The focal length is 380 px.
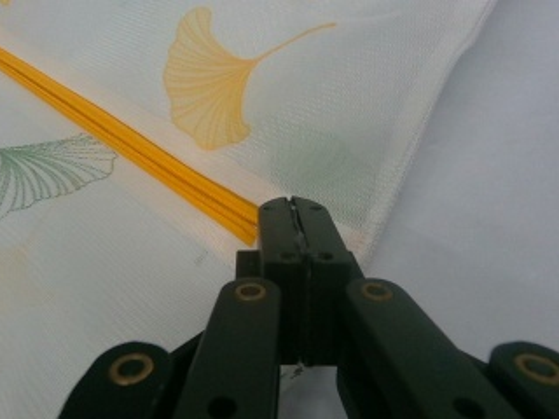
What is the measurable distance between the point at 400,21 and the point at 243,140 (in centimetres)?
6.2

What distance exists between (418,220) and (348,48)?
0.187ft

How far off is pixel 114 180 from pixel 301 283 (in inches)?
3.34

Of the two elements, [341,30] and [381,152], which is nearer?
[381,152]

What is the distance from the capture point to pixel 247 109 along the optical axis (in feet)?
0.397

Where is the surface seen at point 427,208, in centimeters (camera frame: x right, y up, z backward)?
(4.1, 0.0, -10.9)

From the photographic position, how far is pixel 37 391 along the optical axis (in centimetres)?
9.8

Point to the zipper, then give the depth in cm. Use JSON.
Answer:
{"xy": [89, 119], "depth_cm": 14.2}

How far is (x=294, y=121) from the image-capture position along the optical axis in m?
0.112

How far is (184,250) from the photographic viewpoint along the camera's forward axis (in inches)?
4.16

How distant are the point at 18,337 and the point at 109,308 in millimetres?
31

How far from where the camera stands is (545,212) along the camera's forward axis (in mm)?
104

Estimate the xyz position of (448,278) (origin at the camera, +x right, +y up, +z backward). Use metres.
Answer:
(0.044, -0.018, -0.102)

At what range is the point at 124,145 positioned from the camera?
131 mm

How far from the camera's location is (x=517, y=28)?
123mm

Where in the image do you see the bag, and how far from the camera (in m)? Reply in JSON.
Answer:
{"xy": [63, 262], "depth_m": 0.115}

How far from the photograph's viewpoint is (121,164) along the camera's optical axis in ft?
0.420

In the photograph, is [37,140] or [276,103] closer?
[276,103]

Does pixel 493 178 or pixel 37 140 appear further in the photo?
pixel 37 140
